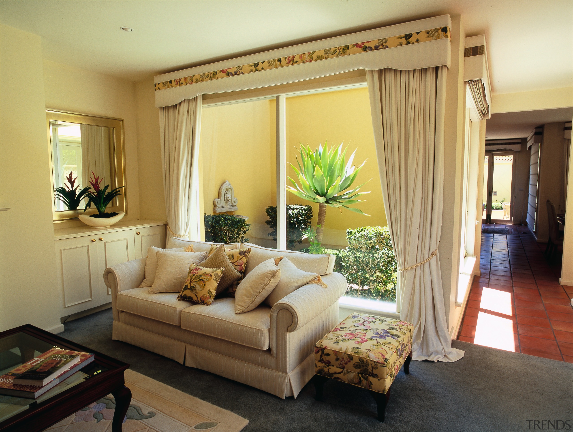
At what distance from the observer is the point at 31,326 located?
8.16 ft

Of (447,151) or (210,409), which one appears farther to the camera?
(447,151)

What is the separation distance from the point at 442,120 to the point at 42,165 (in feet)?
11.2

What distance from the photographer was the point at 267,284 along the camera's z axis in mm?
2521

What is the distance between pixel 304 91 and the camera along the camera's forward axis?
131 inches

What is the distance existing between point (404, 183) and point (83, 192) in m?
3.34

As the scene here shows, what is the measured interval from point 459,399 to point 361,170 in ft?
6.23

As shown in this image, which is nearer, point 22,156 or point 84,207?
point 22,156

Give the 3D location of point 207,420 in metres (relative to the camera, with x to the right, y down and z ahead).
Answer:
(-0.46, 1.19, 2.06)

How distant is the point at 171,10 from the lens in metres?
2.57

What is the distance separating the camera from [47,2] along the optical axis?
2.49 metres

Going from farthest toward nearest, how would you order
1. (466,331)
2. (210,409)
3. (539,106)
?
(539,106)
(466,331)
(210,409)

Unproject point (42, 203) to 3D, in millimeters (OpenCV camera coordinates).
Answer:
(-2198, -111, 3188)

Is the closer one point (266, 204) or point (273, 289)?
point (273, 289)

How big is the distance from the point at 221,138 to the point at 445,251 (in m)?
2.61

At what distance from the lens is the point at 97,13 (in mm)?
2631

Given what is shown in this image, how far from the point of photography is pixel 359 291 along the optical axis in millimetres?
3268

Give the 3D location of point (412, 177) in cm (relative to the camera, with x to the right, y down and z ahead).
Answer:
(98, -30, 276)

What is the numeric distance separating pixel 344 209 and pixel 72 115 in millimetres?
3080

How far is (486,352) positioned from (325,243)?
1612 mm

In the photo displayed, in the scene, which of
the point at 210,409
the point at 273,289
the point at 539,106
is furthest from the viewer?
the point at 539,106

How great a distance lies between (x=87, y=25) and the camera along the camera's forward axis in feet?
9.31

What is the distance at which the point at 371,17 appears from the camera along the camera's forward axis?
2.68 meters
